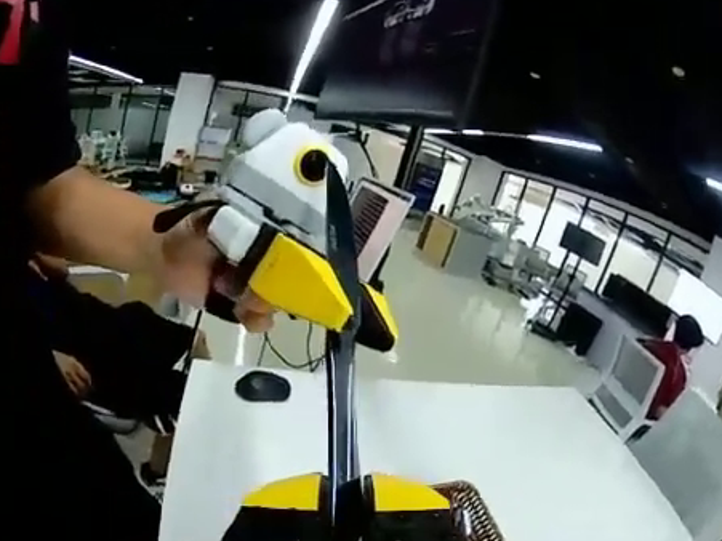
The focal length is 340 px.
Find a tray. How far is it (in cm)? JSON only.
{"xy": [482, 522], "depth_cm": 42.0}
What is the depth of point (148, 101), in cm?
479.5
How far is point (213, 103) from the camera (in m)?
5.581
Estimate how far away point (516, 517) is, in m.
0.468
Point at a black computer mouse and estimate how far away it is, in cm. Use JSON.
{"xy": [263, 384], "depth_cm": 59.1}
